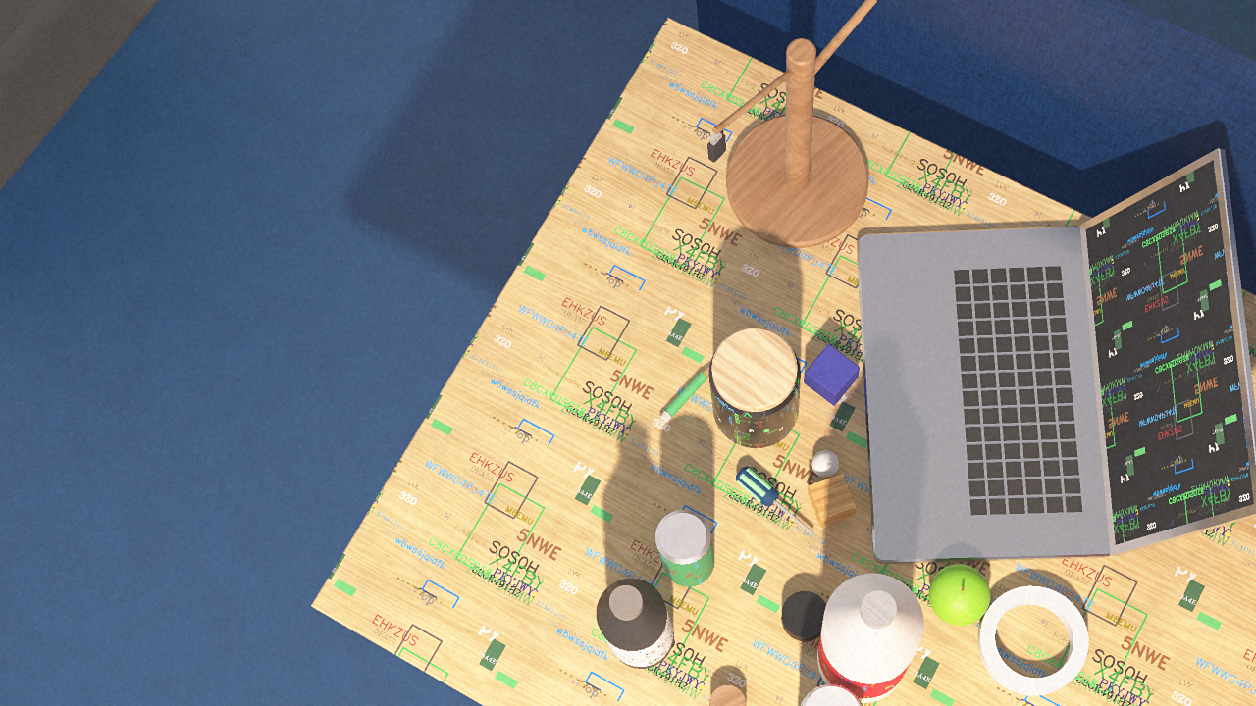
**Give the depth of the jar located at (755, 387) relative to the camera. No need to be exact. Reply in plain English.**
Estimated at 177 cm.

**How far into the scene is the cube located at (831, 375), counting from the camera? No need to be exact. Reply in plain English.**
I'd say 188 cm.

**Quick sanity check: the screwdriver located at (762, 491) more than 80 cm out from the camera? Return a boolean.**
True

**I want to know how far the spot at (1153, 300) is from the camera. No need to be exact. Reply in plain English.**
Estimated at 181 cm.

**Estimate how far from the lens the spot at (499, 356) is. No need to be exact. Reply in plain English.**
It's 195 cm away.

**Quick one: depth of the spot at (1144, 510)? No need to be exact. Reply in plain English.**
179 cm or so.

